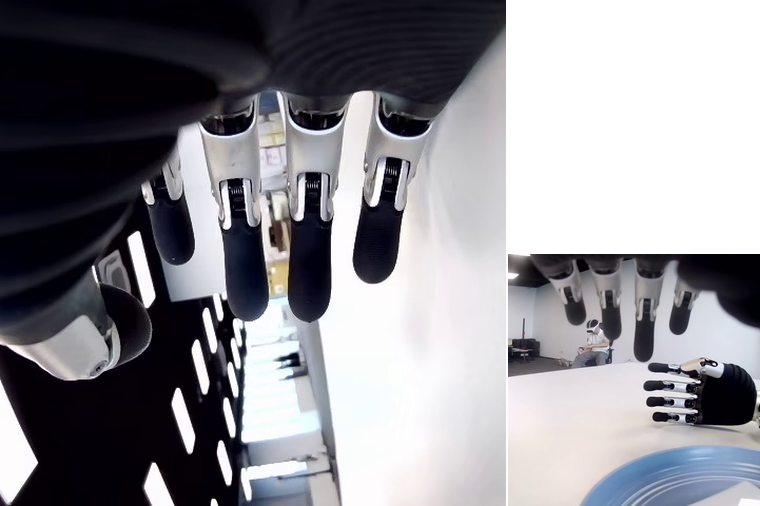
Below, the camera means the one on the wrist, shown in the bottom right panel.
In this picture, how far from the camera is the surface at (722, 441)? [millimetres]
229 mm
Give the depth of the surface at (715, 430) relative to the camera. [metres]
0.265 m
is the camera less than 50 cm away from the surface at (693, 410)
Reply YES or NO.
YES
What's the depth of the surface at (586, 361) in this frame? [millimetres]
2769 mm
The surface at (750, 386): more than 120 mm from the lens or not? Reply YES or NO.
YES
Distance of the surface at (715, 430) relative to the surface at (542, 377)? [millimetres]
440 mm
